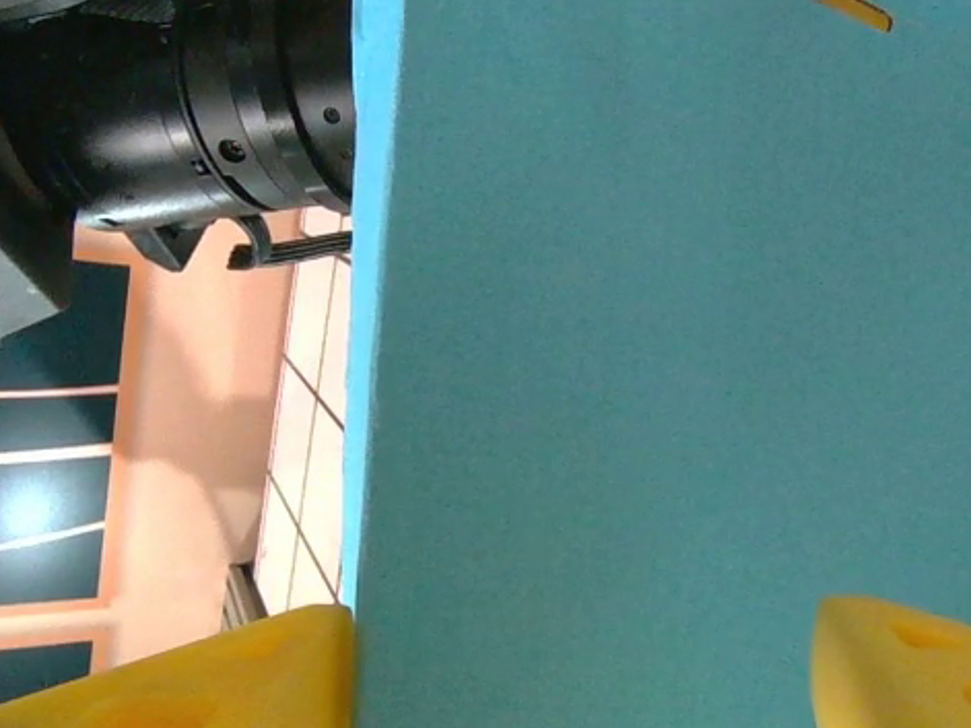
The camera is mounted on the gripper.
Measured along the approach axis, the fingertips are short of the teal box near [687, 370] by 28 millimeters.
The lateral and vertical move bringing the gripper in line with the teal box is 14 millimeters right and 20 millimeters up.
